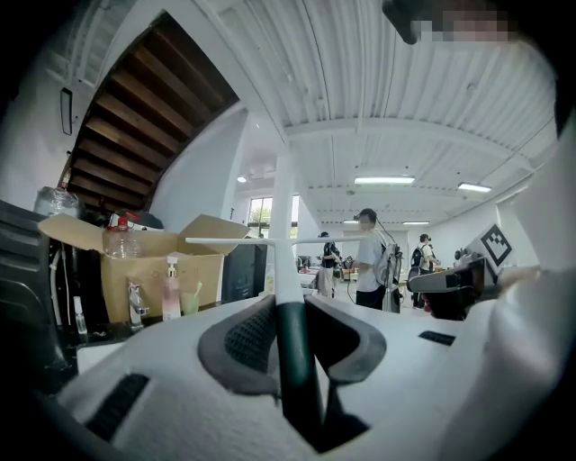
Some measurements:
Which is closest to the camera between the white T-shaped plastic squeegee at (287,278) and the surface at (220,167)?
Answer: the white T-shaped plastic squeegee at (287,278)
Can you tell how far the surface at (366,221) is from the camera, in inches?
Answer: 60.6 in
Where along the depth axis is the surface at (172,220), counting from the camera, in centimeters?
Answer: 125.2 cm
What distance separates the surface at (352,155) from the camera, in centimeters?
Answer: 213.2 cm
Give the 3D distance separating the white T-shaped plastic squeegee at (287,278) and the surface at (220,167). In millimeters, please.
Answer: 1361 mm
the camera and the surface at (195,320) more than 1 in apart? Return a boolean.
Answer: true
